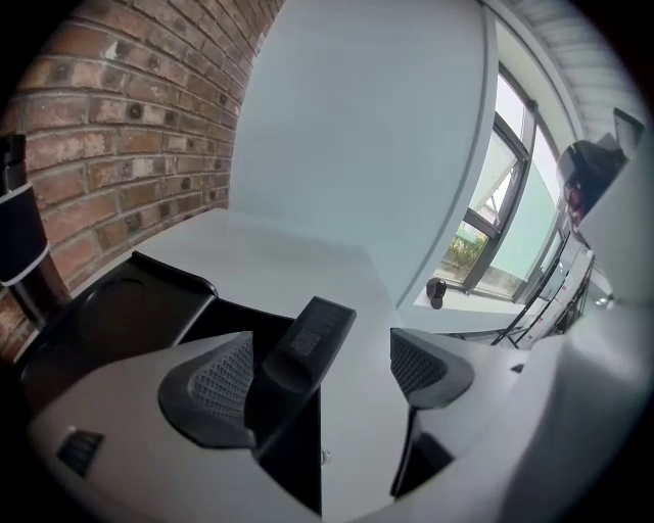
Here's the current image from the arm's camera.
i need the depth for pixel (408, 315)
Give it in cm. 104.6 cm
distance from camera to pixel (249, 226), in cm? 46.9 cm
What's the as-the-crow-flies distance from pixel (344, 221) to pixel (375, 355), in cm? 58.5 cm
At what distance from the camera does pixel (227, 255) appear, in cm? 30.5 cm
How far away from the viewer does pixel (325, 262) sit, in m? 0.398 m
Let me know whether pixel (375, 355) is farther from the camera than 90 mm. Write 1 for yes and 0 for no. 1
